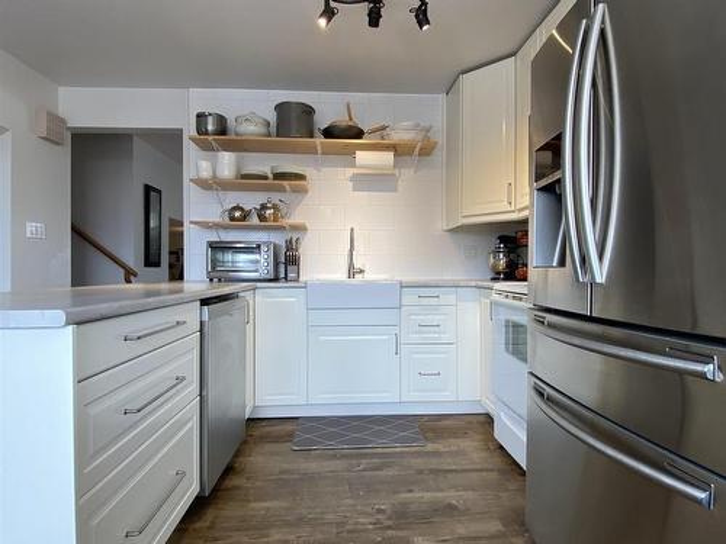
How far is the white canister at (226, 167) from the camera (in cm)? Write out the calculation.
Edge pixels: (226, 151), (226, 179)
Actual span ≈ 19.7 cm
Span in pixels = 179 - 151 = 28 px
Focal length ≈ 420 px
Distance from the camera = focal length × actual span / span in pixels = 420 × 19.7 / 28 = 295.5 cm
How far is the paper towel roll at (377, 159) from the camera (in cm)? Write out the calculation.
Edge pixels: (355, 160), (394, 160)
Actual span ≈ 28.7 cm
Span in pixels = 394 - 355 = 39 px
Distance from the camera = focal length × actual span / span in pixels = 420 × 28.7 / 39 = 309.1 cm
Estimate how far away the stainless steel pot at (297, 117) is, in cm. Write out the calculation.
Edge pixels: (275, 119), (314, 119)
Actual span ≈ 28.2 cm
Span in pixels = 314 - 275 = 39 px
Distance from the camera = focal length × actual span / span in pixels = 420 × 28.2 / 39 = 303.7 cm
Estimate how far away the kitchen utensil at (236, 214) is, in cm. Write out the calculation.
Edge pixels: (226, 213), (250, 213)
Actual span ≈ 17.9 cm
Span in pixels = 250 - 226 = 24 px
Distance from the camera = focal length × actual span / span in pixels = 420 × 17.9 / 24 = 313.2 cm
